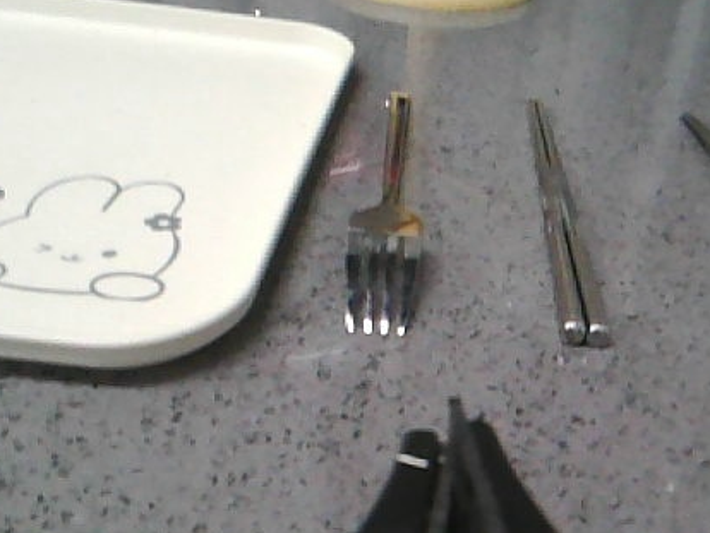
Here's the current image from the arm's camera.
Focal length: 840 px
Someone sees this photo reflected in a mirror. Which half, left or right, should they look at to find the part of the tray seen at column 102, row 153? Right.
If someone blew on the tray seen at column 102, row 153 from the side facing away from the middle of the photo, which way would it drift in the image, left or right? Right.
